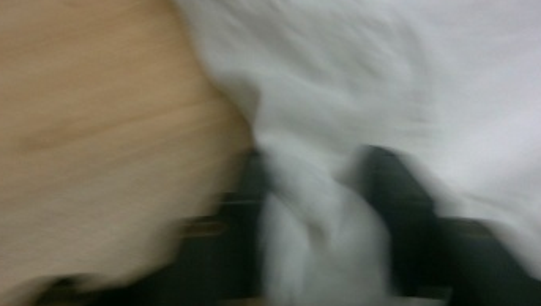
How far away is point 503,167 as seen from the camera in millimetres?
121

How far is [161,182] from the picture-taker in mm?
113

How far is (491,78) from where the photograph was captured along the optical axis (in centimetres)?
14.7

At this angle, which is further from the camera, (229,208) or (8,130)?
(8,130)

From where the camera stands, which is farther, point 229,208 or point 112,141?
point 112,141

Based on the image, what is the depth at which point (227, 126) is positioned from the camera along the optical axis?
0.109 metres

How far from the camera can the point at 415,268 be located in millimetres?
77

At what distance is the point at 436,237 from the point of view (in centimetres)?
7.0

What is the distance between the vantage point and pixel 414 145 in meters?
0.121

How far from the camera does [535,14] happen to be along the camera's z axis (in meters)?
0.170

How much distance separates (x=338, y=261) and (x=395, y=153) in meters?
0.036

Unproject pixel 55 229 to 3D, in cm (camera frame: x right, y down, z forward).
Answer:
(-6.4, 2.3, 10.4)

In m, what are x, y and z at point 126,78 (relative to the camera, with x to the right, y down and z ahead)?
(-0.053, -0.027, 0.129)

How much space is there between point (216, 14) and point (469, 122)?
0.105 metres

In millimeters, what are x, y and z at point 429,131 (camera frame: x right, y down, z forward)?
(59, -8, 125)

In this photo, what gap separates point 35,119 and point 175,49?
0.054m

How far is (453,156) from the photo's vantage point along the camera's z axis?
0.397 feet

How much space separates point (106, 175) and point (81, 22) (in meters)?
0.068

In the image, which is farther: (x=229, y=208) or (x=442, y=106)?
(x=442, y=106)

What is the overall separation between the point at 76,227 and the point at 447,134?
0.426 feet

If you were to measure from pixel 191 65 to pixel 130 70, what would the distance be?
0.93 inches
